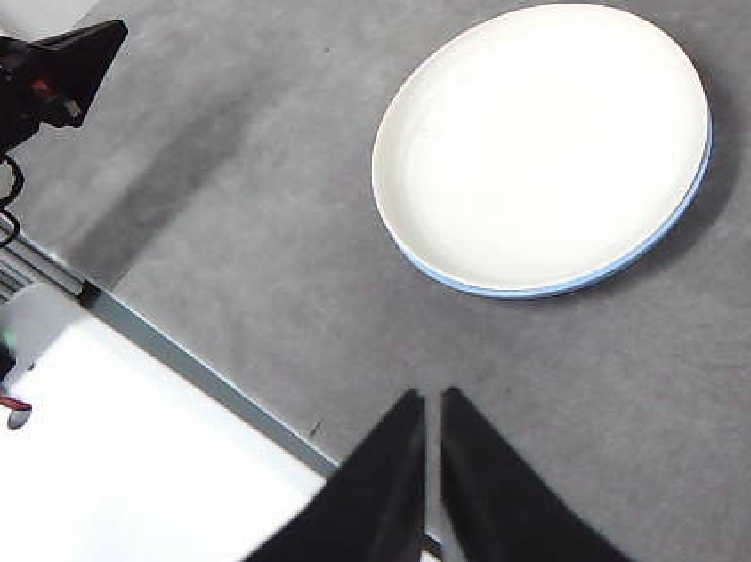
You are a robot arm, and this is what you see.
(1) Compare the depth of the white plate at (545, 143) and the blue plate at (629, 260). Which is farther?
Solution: The white plate, by depth.
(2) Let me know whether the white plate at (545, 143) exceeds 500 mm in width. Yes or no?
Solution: no
